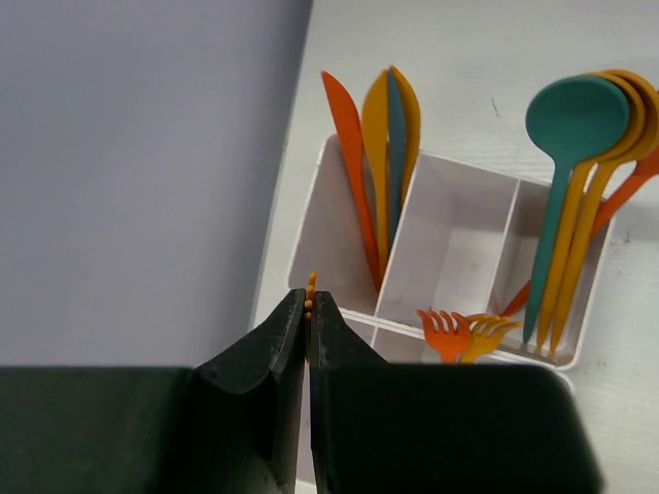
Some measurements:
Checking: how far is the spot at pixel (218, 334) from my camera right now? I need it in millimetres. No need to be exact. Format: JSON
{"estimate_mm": 413}

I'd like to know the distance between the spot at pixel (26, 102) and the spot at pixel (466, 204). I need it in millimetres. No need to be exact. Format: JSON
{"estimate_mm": 293}

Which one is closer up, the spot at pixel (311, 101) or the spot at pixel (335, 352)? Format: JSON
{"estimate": "spot at pixel (335, 352)"}

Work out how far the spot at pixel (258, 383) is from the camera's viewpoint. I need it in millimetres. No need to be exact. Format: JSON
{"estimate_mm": 65}

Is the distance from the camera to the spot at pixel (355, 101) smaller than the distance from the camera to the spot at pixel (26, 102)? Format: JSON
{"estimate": false}

